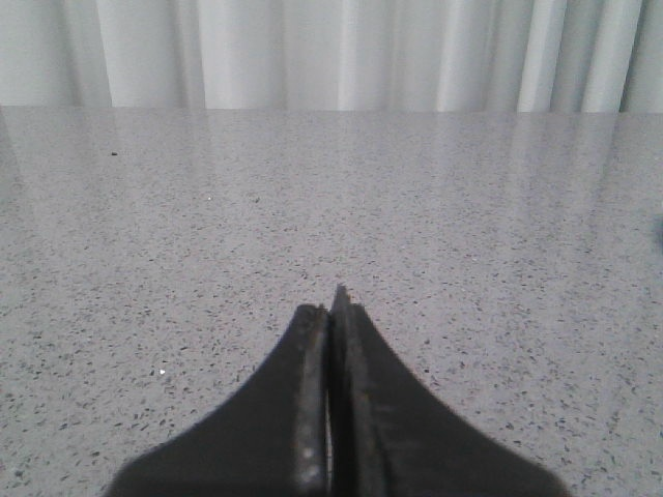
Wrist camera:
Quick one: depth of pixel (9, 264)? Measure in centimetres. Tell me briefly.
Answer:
Pixel (9, 264) has a depth from the camera of 30 centimetres.
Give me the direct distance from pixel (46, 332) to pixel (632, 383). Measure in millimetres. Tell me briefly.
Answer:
Pixel (632, 383) lies at a distance from pixel (46, 332) of about 264 millimetres.
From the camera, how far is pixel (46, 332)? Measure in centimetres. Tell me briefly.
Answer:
The camera sees pixel (46, 332) at a depth of 24 centimetres.
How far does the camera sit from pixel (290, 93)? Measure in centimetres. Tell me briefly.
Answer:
Measured from the camera, pixel (290, 93) is 71 centimetres away.
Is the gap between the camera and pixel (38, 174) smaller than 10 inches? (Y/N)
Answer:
N.
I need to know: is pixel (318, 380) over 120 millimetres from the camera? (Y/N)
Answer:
N.
